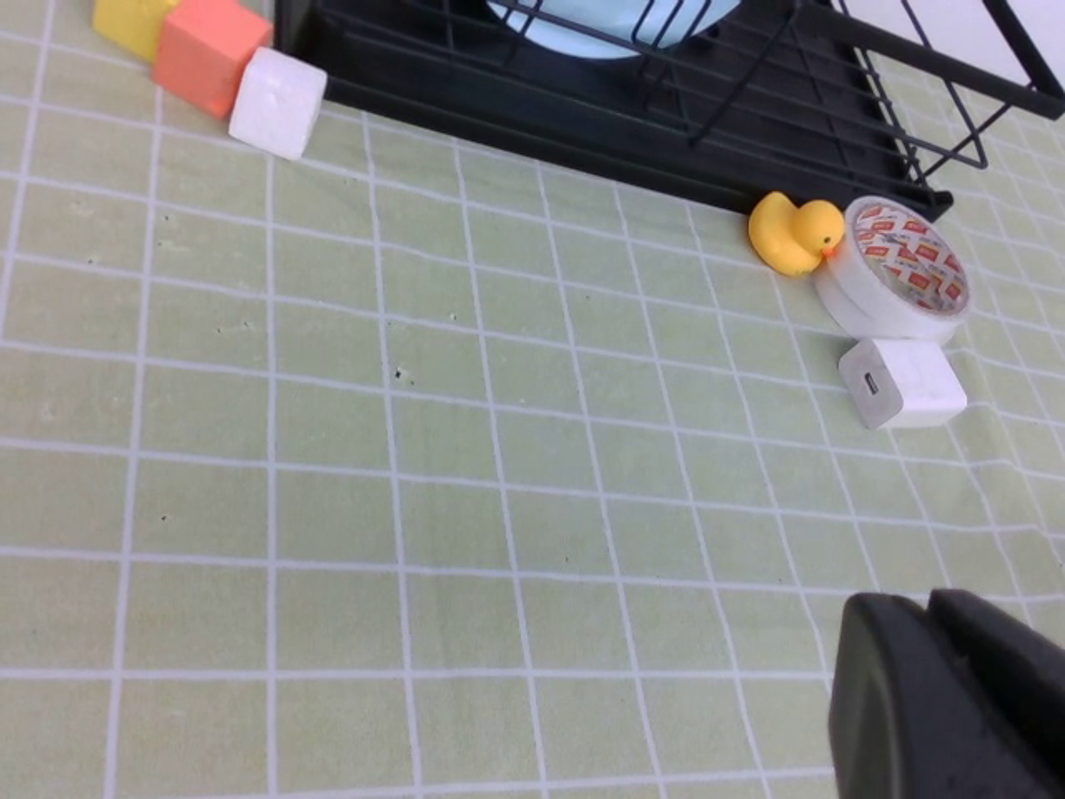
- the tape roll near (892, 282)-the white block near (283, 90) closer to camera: The white block
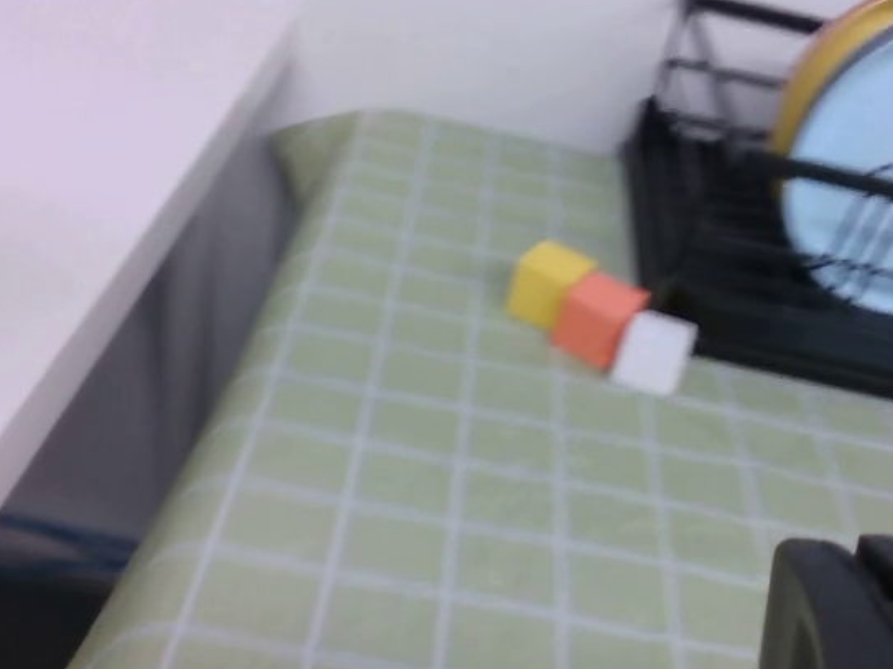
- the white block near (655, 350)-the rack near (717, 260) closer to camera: The white block
